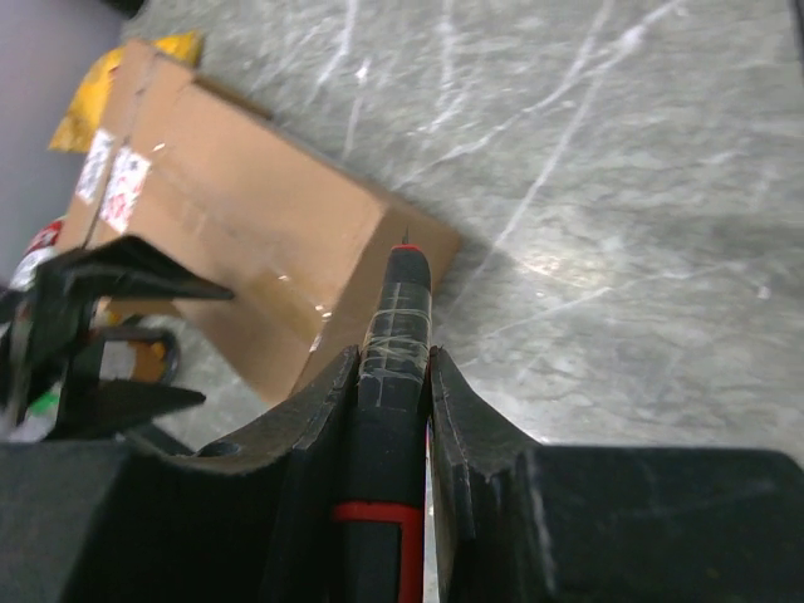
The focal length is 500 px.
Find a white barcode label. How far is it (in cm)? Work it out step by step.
Pixel: (98, 153)
Edge pixels: (82, 199), (107, 132)
Size in the image = sqrt((107 - 82)^2 + (199 - 132)^2) = 72 px
Real size ≈ 7.9 cm
Depth = focal length * real size / size in the image = 500 * 7.9 / 72 = 54.9 cm
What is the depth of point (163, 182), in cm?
43.7
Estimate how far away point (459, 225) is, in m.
0.387
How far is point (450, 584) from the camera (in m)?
0.075
